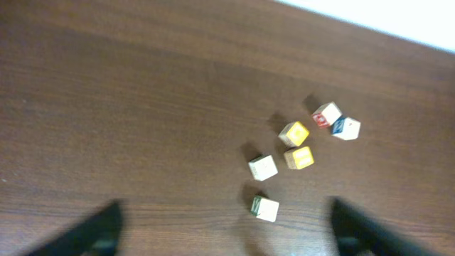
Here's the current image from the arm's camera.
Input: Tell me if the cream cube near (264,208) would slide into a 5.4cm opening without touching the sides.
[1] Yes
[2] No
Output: [1]
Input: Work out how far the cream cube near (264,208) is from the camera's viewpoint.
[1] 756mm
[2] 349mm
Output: [2]
